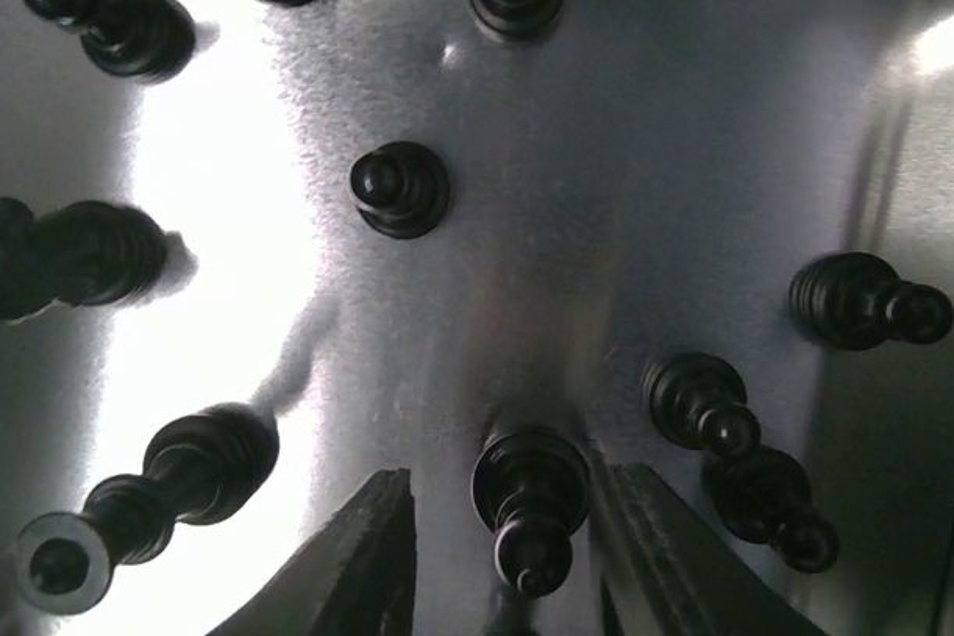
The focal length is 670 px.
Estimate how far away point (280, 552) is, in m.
0.12
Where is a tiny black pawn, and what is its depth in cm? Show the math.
Location: (856, 303)
Edges: (847, 349), (892, 267)
Size in the image = sqrt((892 - 847)**2 + (349 - 267)**2) = 94 px
Physical size ~ 1.4 cm
Depth = focal length * physical size / size in the image = 670 * 1.4 / 94 = 10.0 cm
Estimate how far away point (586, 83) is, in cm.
11.1
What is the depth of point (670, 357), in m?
0.11
